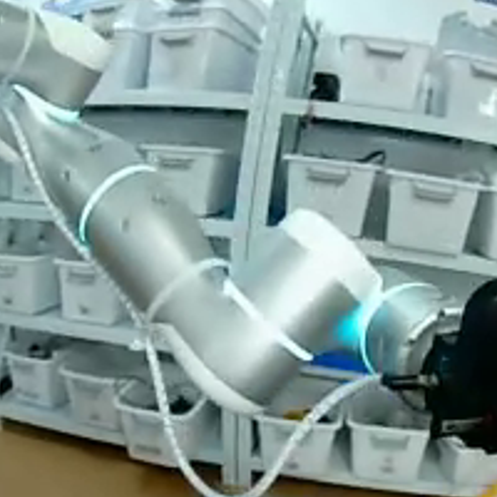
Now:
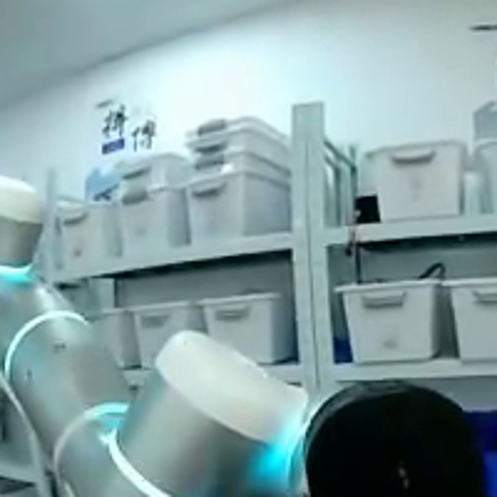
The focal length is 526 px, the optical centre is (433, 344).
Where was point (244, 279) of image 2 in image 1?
[192, 131]
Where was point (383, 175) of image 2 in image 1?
[352, 60]
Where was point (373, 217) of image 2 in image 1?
[331, 96]
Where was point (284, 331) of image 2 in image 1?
[221, 187]
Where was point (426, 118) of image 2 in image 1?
[393, 8]
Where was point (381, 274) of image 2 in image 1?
[325, 150]
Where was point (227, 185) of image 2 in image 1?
[196, 37]
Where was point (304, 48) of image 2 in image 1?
out of view
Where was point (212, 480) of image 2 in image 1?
[308, 325]
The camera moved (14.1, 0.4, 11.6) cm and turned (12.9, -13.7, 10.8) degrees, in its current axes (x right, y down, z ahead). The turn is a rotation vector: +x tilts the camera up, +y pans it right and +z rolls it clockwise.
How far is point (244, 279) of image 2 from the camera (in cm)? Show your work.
Same point in image 1: (192, 131)
Lens distortion: too large to triangulate
Depth ≈ 204.0 cm
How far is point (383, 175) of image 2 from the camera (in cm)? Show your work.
Same point in image 1: (352, 60)
Lens distortion: too large to triangulate
Depth ≈ 150.4 cm
